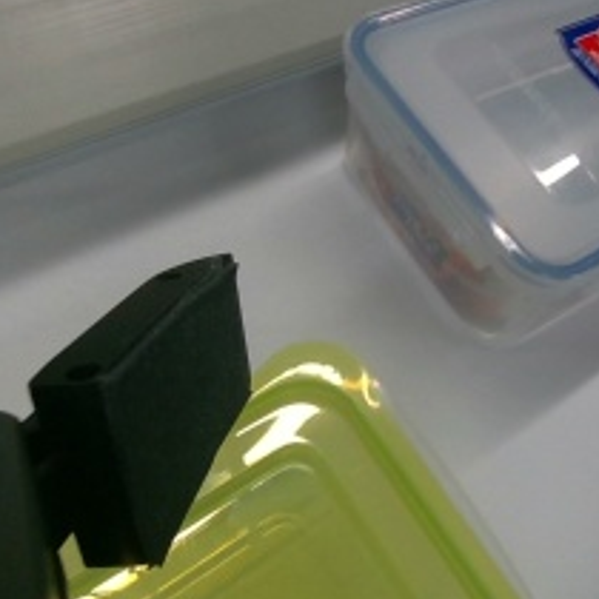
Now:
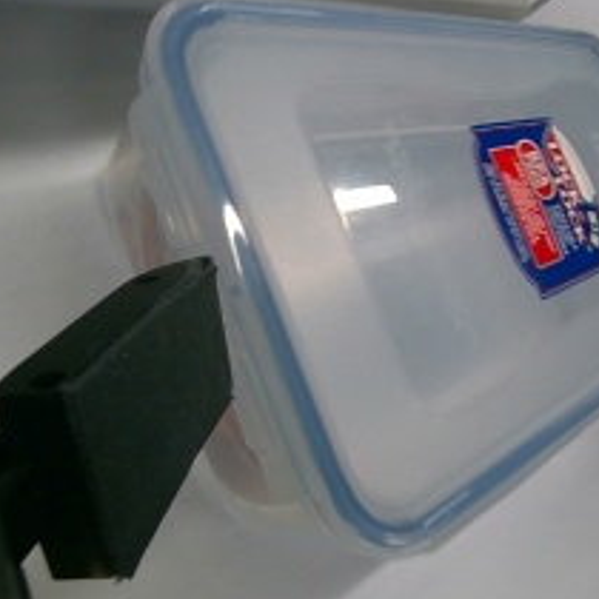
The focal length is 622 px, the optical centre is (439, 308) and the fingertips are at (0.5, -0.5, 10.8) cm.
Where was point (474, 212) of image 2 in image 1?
[575, 82]
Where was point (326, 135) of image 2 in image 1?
[459, 67]
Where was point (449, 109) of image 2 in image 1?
[538, 25]
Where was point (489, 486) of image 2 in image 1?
out of view
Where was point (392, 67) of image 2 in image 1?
[491, 14]
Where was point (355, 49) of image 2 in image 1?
[464, 13]
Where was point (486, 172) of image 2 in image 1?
[575, 55]
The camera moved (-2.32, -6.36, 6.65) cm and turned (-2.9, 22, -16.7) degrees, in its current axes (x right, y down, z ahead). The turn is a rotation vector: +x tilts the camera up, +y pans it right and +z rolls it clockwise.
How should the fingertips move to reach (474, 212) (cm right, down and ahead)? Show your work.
Match in image 1: (575, 82)
Lens distortion: small
Corrected for the turn = (575, 82) rotated by (2.9, -22, 16.7) degrees = (400, 67)
Disparity in y = 67 − 212 = -145 px
Pixels from centre = 67 − 308 = -241 px
Depth = (focal length × move down − pixels from centre × move ahead) / disparity = (622 × (-6.36) − (-241) × 6.65) / (-145) = (-3955.92 − (-1602.65)) / (-145) = -2353.27 / (-145) = 16.2 cm
Right of the camera = (x − centre x) × depth / focal length = (474 − 439) × 16.2 / 622 = 0.9 cm
Down from the camera = (y − centre y) × depth / focal length = (212 − 308) × 16.2 / 622 = -2.5 cm
From the fingertips = (right, down, depth) − fingertips = (0.9, -2.5, 16.2) − (0.5, -0.5, 10.8) = (0.4, -2.0, 5.4) cm
Between the fingers? no
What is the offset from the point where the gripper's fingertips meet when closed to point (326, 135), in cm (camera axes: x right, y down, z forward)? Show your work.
Match in image 1: (459, 67)
Lens distortion: small
Corrected for the turn = (459, 67) rotated by (2.9, -22, 16.7) degrees = (293, 0)
Disparity in y = 0 − 135 = -135 px
Pixels from centre = 0 − 308 = -308 px
Depth = (focal length × move down − pixels from centre × move ahead) / disparity = (622 × (-6.36) − (-308) × 6.65) / (-135) = (-3955.92 − (-2048.2)) / (-135) = -1907.72 / (-135) = 14.1 cm
Right of the camera = (x − centre x) × depth / focal length = (326 − 439) × 14.1 / 622 = -2.6 cm
Down from the camera = (y − centre y) × depth / focal length = (135 − 308) × 14.1 / 622 = -3.9 cm
From the fingertips = (right, down, depth) − fingertips = (-2.6, -3.9, 14.1) − (0.5, -0.5, 10.8) = (-3.1, -3.4, 3.3) cm
Between the fingers? no
